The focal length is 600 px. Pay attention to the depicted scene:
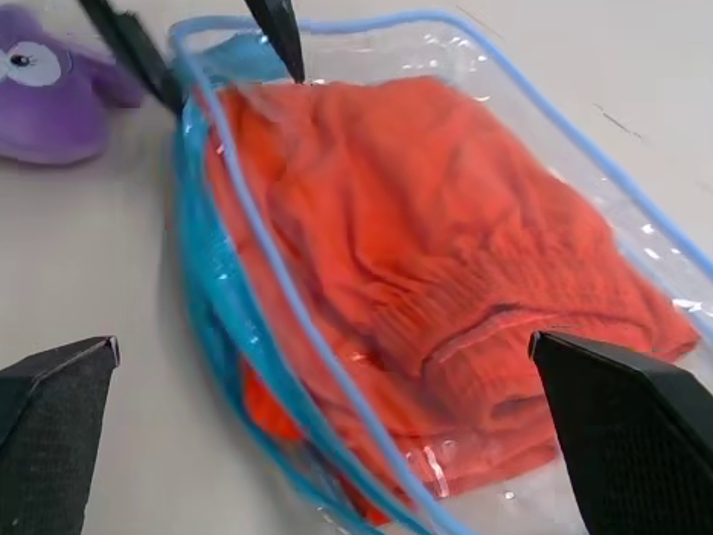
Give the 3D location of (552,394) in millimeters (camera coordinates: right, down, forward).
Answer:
(31, 20, 98)

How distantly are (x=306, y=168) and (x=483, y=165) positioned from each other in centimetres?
7.3

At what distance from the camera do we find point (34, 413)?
0.067 meters

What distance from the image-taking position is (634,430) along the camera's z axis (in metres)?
0.076

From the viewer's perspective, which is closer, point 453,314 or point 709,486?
point 709,486

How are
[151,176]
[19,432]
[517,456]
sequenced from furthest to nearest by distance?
[151,176] > [517,456] > [19,432]

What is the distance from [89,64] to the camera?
0.903 ft

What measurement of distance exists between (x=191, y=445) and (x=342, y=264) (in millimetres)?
83

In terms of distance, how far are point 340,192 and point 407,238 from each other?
0.033m

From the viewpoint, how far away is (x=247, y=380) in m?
0.194

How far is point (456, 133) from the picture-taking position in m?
0.269

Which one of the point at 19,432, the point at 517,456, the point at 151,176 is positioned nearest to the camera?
the point at 19,432

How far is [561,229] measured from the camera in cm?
24.0

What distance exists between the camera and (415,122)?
0.887 ft

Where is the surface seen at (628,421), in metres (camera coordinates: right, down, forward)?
(0.034, 0.019, 0.077)

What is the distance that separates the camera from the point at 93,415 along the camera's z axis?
0.285ft

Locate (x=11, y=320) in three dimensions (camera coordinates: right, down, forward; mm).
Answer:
(-130, 20, 214)

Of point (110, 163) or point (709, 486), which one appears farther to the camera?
point (110, 163)

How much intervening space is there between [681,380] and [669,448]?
0.41 inches

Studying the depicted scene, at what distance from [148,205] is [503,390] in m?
0.169

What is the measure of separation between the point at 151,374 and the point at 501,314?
12.5 centimetres

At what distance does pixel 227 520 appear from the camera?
18.4cm

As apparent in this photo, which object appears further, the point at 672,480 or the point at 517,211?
the point at 517,211
